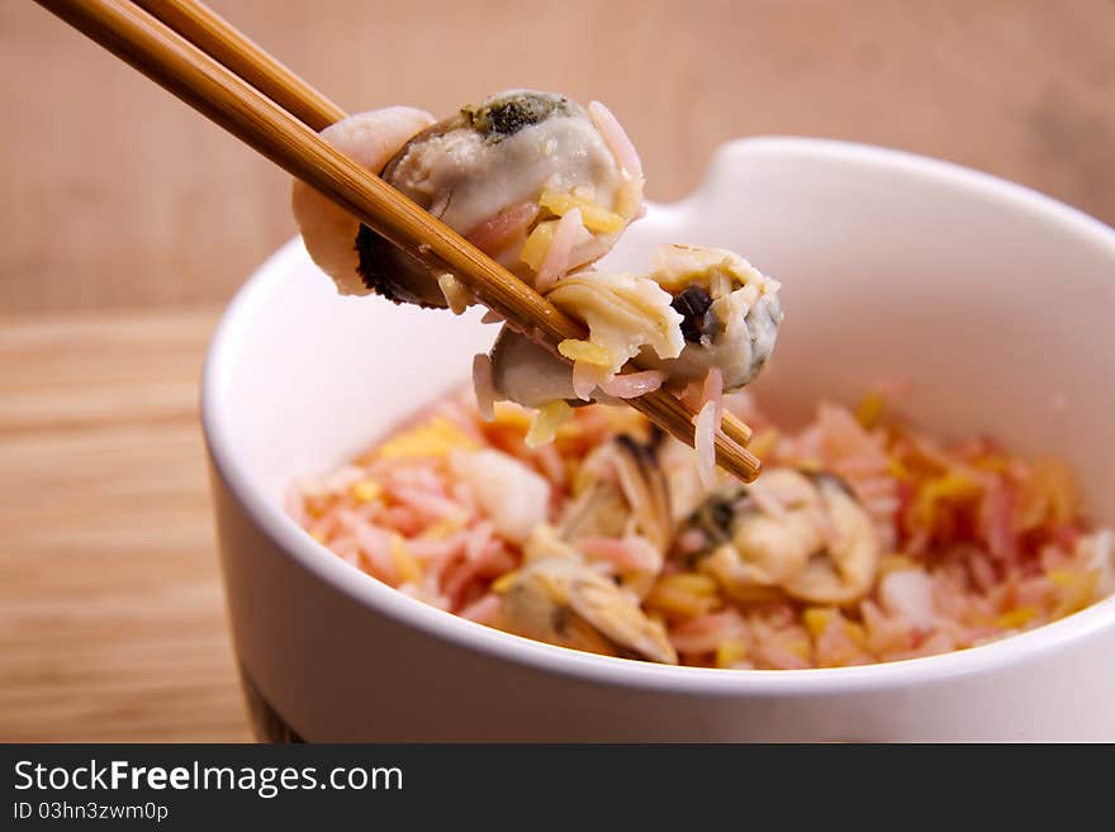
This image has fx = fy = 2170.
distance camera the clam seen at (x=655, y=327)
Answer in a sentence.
I'd estimate 0.253 meters.
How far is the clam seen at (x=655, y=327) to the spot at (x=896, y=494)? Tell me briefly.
Looks like 0.135 meters.
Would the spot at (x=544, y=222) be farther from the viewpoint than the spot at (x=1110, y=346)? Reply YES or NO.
NO
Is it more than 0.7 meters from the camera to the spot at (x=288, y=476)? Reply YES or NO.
NO
